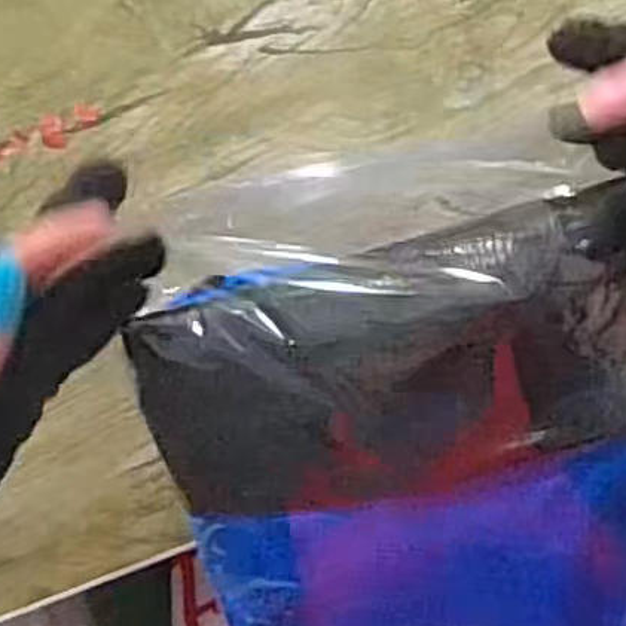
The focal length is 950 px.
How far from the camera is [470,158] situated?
456 mm

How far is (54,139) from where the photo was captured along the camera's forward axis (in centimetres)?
48.4

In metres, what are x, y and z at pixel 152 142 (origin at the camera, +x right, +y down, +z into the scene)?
(-0.079, -0.083, 0.477)

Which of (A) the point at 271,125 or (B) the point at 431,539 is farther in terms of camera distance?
(A) the point at 271,125

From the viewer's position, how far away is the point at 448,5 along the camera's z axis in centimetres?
46.5

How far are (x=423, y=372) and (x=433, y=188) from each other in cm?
12.5

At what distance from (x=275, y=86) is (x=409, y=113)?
0.068 m

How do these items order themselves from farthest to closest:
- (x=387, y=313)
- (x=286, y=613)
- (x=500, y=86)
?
(x=500, y=86), (x=286, y=613), (x=387, y=313)

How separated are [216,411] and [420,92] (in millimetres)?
196

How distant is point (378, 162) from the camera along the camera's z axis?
0.460m

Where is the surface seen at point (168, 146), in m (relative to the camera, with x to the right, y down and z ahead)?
(-0.071, -0.081, 0.476)

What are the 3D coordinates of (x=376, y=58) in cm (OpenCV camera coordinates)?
(3.1, -12.2, 46.8)

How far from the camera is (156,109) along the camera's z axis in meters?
0.480

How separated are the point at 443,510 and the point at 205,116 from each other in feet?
0.750

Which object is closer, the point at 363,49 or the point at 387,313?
the point at 387,313

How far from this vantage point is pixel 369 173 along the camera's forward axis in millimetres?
459

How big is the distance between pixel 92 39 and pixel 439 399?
265 mm

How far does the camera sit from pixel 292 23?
47.7 cm

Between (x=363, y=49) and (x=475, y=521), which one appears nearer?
(x=475, y=521)

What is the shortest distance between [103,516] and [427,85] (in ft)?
0.861

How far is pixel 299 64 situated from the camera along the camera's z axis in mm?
475

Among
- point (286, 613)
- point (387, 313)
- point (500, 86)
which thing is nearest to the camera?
point (387, 313)

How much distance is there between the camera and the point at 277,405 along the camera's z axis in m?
0.362
